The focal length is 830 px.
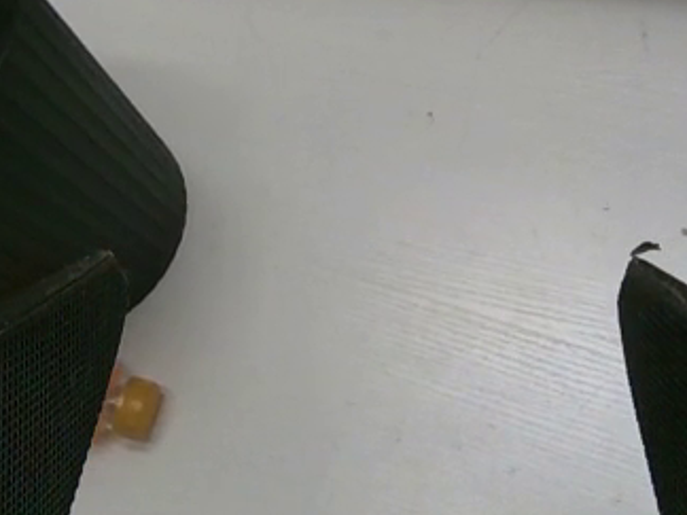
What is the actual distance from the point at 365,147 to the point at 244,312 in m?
0.154

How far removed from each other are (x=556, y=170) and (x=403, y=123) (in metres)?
0.124

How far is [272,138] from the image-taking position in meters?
0.663

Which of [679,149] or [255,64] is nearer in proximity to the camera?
[679,149]

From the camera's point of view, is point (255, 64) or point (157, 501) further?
point (255, 64)

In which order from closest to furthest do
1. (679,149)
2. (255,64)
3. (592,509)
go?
(592,509)
(679,149)
(255,64)

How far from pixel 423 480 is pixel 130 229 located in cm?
26.1

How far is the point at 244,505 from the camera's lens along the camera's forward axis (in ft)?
1.881

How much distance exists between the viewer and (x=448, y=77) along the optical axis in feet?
2.090

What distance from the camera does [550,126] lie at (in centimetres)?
60.0

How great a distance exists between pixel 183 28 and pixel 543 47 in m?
0.315

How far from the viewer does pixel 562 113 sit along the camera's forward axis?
0.601m

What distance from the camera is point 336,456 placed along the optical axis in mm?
566

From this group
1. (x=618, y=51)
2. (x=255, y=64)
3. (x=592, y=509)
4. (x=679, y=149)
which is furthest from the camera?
(x=255, y=64)

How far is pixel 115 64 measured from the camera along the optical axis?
73.3 cm

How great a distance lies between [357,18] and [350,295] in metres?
0.239

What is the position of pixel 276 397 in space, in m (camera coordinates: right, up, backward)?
(-0.045, -0.096, -0.592)

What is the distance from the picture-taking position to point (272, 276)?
2.045 ft

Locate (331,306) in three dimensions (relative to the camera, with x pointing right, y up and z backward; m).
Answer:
(-0.008, -0.034, -0.602)

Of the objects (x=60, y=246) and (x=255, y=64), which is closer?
(x=60, y=246)

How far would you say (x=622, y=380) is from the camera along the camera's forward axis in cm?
52.9

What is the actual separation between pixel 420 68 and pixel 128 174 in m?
0.239

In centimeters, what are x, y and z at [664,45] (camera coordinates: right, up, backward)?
(24.1, 15.9, -59.5)
